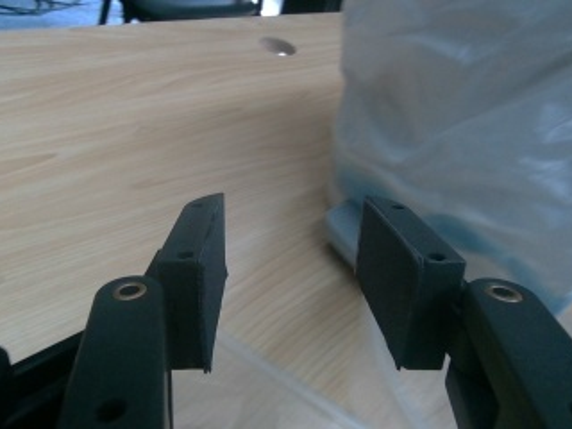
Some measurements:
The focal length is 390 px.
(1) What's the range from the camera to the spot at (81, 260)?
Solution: I'd say 223 millimeters.
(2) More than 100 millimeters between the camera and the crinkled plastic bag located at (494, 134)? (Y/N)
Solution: Y
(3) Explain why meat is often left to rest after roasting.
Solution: Resting lets the juices settle back through the meat, so less is lost when it is carved.
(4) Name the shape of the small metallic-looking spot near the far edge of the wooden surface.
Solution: Round or oval
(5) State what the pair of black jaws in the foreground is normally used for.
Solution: Gripping and holding objects
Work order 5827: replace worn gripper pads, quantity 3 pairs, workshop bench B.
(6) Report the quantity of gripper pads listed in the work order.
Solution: The work order lists 3 pairs of gripper pads.
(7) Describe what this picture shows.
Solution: Two black gripper fingers are held open over a light wood-grain tabletop, with a translucent, wrinkled plastic bag standing on the right.
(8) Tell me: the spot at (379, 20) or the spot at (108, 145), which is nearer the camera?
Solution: The spot at (379, 20).
